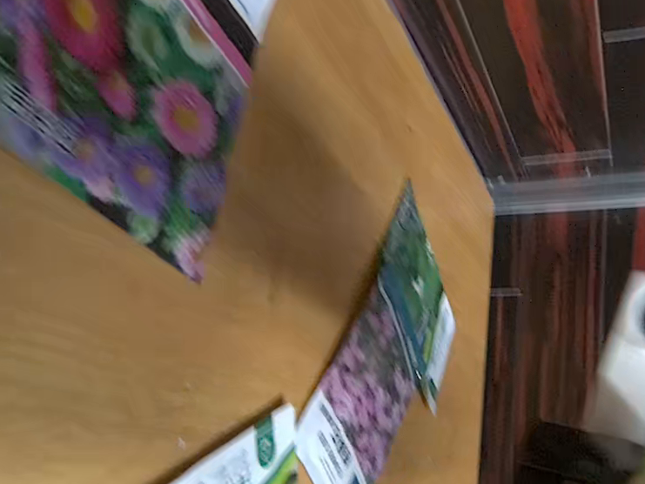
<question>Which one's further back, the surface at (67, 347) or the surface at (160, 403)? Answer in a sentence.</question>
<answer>Given the surface at (67, 347) and the surface at (160, 403), the farther one from the lens is the surface at (160, 403).</answer>
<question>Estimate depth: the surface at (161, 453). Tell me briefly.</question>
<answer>The depth of the surface at (161, 453) is 10.0 inches.</answer>
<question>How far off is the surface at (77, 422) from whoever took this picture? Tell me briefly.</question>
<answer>The surface at (77, 422) sits 8.7 inches from the camera.</answer>
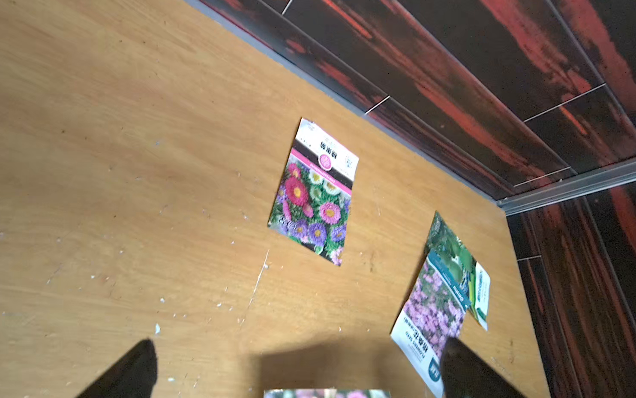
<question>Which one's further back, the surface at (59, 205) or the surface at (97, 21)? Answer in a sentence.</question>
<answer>Given the surface at (59, 205) and the surface at (97, 21), the farther one from the lens is the surface at (97, 21).</answer>
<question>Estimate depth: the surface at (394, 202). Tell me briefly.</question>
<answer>The depth of the surface at (394, 202) is 19.7 inches.</answer>
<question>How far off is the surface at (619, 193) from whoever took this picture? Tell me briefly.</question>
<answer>The surface at (619, 193) sits 26.0 inches from the camera.</answer>
